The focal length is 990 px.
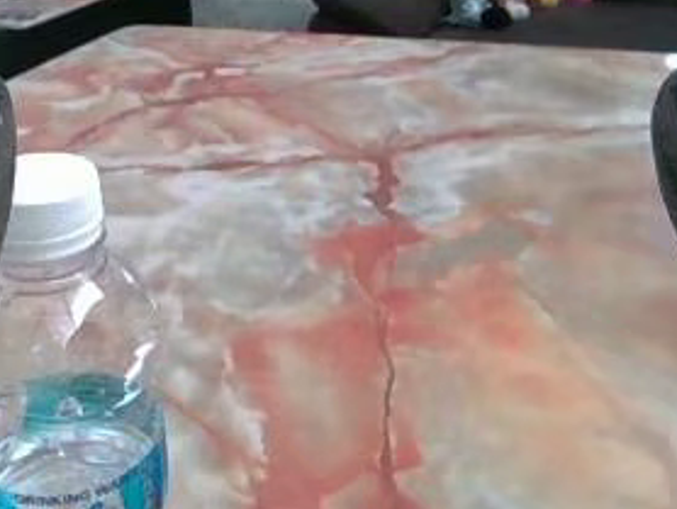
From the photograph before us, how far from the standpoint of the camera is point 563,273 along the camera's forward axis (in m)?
0.472

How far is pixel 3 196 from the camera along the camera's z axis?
92 mm

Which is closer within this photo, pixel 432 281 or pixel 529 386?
pixel 529 386

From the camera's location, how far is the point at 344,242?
0.497 meters

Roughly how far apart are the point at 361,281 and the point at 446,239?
0.062 meters

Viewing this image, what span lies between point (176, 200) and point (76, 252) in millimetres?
326

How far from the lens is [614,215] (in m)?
0.530

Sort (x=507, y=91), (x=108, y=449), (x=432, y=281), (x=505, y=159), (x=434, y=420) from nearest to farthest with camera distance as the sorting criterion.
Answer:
(x=108, y=449) < (x=434, y=420) < (x=432, y=281) < (x=505, y=159) < (x=507, y=91)

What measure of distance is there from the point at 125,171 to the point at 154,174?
0.019m

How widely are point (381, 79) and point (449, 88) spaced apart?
0.189 feet

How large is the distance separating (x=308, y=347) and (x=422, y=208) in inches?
5.87

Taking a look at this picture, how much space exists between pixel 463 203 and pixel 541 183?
0.175 ft

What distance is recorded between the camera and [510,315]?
0.437 metres

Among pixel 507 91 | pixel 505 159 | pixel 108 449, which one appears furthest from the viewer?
pixel 507 91

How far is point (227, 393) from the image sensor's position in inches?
14.96

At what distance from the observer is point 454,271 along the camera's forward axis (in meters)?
0.472

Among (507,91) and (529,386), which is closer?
(529,386)

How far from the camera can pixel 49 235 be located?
214 mm

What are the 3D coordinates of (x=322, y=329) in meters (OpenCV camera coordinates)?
(-0.008, 0.031, 0.423)

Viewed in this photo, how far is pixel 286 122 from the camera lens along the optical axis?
664 millimetres

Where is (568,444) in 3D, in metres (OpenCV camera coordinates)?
(0.077, 0.063, 0.359)

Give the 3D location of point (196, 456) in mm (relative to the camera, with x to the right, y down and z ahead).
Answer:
(-50, 69, 346)
